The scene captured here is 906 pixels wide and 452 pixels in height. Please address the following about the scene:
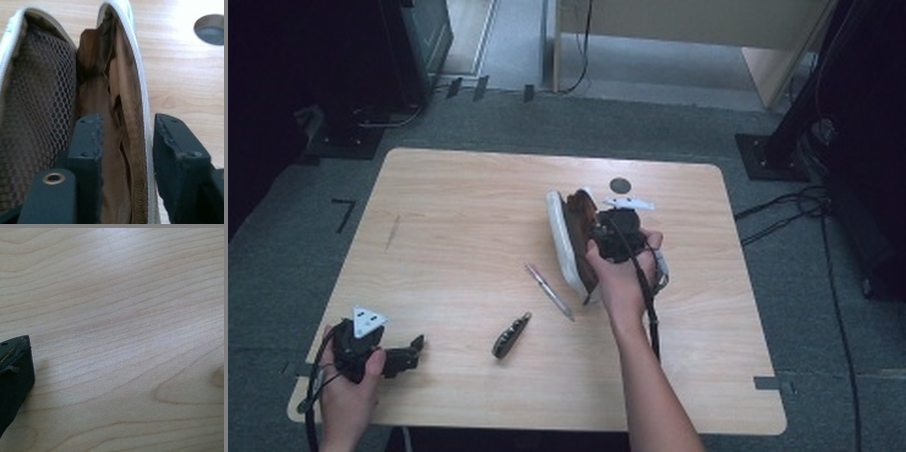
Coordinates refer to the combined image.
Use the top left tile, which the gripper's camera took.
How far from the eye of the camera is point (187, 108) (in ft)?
0.804

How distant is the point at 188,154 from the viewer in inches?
2.98

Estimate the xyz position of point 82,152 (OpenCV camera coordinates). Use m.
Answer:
(-0.009, 0.012, 0.078)

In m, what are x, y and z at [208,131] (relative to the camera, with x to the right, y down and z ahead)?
(0.083, 0.017, 0.232)

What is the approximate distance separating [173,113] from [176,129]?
15.5 cm

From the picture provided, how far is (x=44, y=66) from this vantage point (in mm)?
170

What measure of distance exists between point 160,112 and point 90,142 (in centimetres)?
16.9

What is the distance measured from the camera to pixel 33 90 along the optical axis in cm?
15.8

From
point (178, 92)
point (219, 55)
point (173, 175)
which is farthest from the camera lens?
point (219, 55)

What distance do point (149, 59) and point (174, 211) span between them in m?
0.218

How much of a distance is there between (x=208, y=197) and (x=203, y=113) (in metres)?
0.183

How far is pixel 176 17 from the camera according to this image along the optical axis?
310mm

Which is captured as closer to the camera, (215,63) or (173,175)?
(173,175)

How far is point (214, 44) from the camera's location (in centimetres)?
28.9

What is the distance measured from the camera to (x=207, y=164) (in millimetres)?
74

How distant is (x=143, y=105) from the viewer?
10.7 cm

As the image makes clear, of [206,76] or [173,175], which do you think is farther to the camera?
[206,76]
